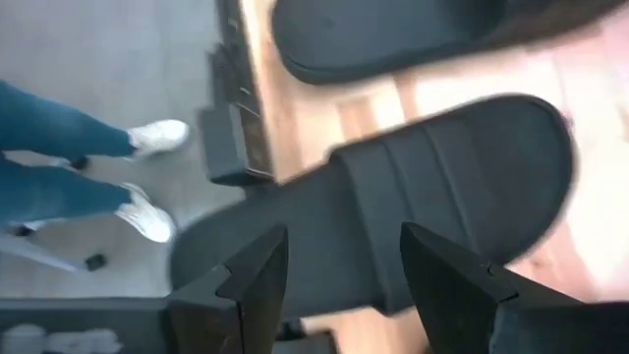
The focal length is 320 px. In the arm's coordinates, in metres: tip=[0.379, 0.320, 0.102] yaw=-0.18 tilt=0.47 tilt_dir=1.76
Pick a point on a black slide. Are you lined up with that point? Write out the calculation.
Black slide: at (346, 39)
Spot straight below the gripper: (360, 219)
Offset right in the picture ≈ -0.007 m
Offset up in the picture ≈ 0.115 m
Picture right, in the arm's axes = (cos(yaw), sin(yaw)) = (cos(-0.18), sin(-0.18)) = (0.984, -0.179)
Picture up, in the arm's axes = (-sin(yaw), cos(yaw)) = (0.179, 0.984)
Move = offset right * picture right + offset up * picture up = -0.007 * (0.984, -0.179) + 0.115 * (0.179, 0.984) = (0.014, 0.114) m
New position = tip + move = (0.379, 0.320) + (0.014, 0.114) = (0.393, 0.434) m
Distance to move = sqrt(0.014^2 + 0.114^2) = 0.115 m
Lined up (within 0.02 m)? 0.115 >= 0.02, so no
